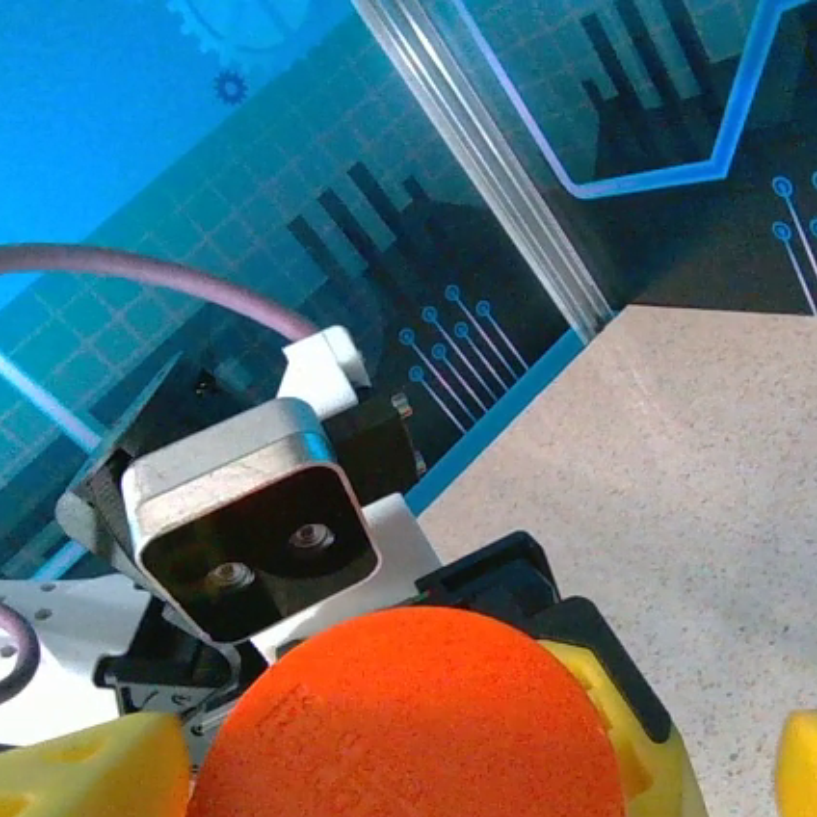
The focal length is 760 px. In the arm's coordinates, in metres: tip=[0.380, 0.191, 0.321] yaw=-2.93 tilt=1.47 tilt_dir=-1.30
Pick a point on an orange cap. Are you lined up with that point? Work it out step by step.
Orange cap: pixel (417, 771)
Where the gripper would land, going straight down: (480, 750)
Offset right in the picture ≈ -0.003 m
Offset up in the picture ≈ -0.008 m
Picture right, in the arm's axes = (cos(yaw), sin(yaw)) = (cos(-2.93), sin(-2.93)) = (-0.978, -0.210)
Picture up, in the arm's axes = (-sin(yaw), cos(yaw)) = (0.210, -0.978)
Move = offset right × picture right + offset up × picture up = -0.003 × (-0.978, -0.210) + (-0.008) × (0.210, -0.978) = (0.001, 0.008) m
Goal = tip + move = (0.380, 0.191) + (0.001, 0.008) = (0.381, 0.199) m
Distance to move = √(0.001² + 0.008²) = 0.008 m
Lined up (within 0.02 m)? 0.008 < 0.02, so yes
